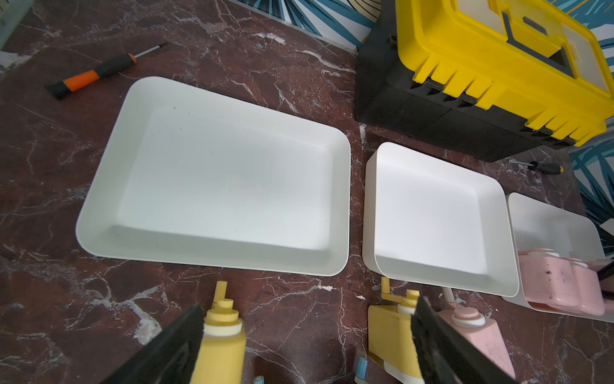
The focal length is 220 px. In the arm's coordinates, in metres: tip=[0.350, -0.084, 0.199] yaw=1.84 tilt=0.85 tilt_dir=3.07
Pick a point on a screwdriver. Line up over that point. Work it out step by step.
Screwdriver: at (90, 74)
Where the gripper would land: (252, 284)
Error right in the picture ~ -0.204 m
Error up in the picture ~ 0.220 m
Picture right, in the arm's axes = (cos(yaw), sin(yaw)) = (cos(1.84), sin(1.84)) = (-0.266, 0.964)
Picture up, in the arm's axes = (-sin(yaw), cos(yaw)) = (-0.964, -0.266)
Move = error right * picture right + error up * picture up = -0.204 * (-0.266, 0.964) + 0.220 * (-0.964, -0.266) = (-0.158, -0.255) m
Target = tip + move = (0.350, -0.084) + (-0.158, -0.255) = (0.192, -0.339) m
Distance to move = sqrt((-0.158)**2 + (-0.255)**2) = 0.300 m
Already lined up (within 0.02 m)? 0.300 >= 0.02, so no
